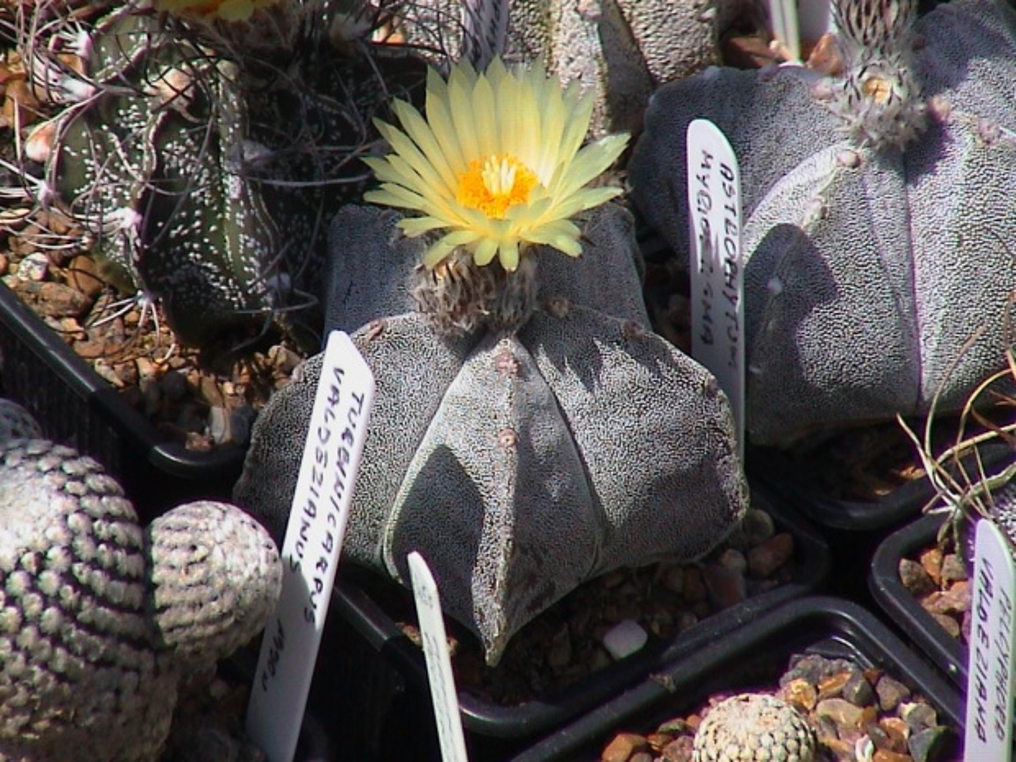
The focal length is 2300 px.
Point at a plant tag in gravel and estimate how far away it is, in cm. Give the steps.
Pixel: (716, 264)
Endpoints: (707, 120), (743, 451)
Span in the image = √((743 − 707)² + (451 − 120)²) = 333 px
Physical span ≈ 8.5 cm
Distance from the camera = focal length × physical span ÷ span in the image = 2300 × 8.5 ÷ 333 = 58.7 cm
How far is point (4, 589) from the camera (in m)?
0.48
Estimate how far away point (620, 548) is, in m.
0.56
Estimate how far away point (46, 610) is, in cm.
48.1
